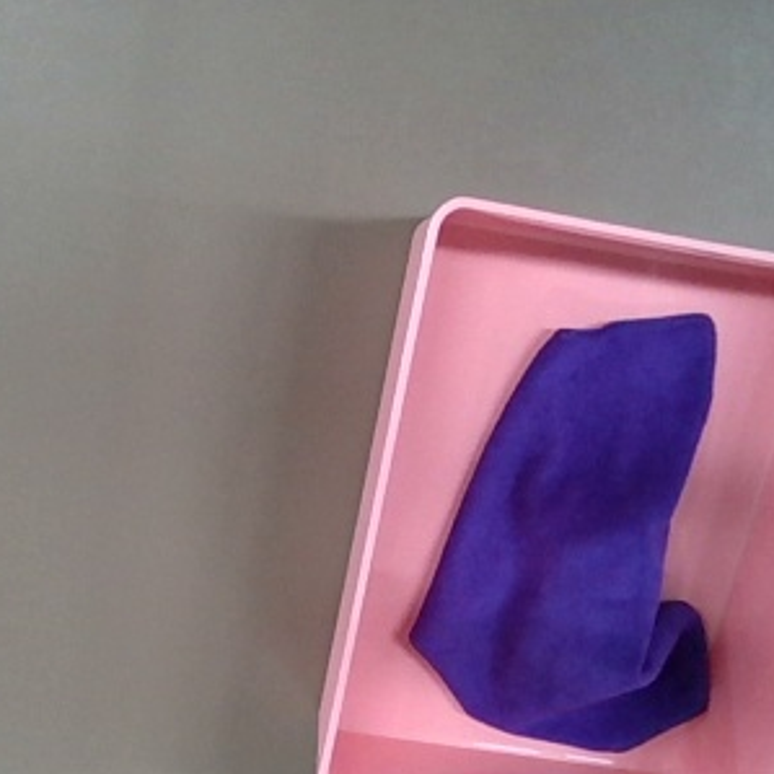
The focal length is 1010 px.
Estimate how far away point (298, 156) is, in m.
0.507
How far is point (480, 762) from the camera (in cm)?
59.6
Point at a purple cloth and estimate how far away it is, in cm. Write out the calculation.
Pixel: (547, 630)
Opposite edges: (558, 741), (564, 332)
Apparent size = sqrt((564 - 558)^2 + (741 - 332)^2) = 409 px
True size: about 24.0 cm
Distance = focal length * true size / apparent size = 1010 * 24.0 / 409 = 59.3 cm
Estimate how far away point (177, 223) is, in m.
0.516
